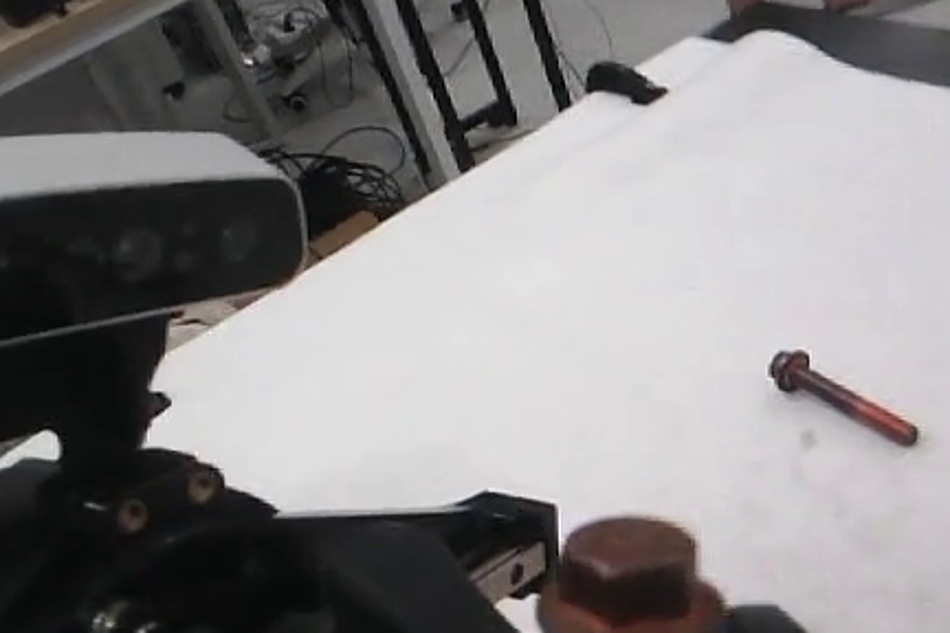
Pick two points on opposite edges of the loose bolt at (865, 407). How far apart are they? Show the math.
True size ≈ 7.4 cm
Endpoints: (772, 361), (917, 433)
Size in the image = √((917 - 772)² + (433 - 361)²) = 162 px
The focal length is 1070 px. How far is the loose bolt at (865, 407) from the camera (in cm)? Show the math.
Distance = focal length · true size / size in the image = 1070 · 7.4 / 162 = 48.9 cm
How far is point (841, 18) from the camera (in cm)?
79.1
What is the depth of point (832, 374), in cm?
50.0
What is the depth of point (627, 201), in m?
0.677
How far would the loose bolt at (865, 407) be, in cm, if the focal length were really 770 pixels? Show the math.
Distance = focal length · true size / size in the image = 770 · 7.4 / 162 = 35.2 cm
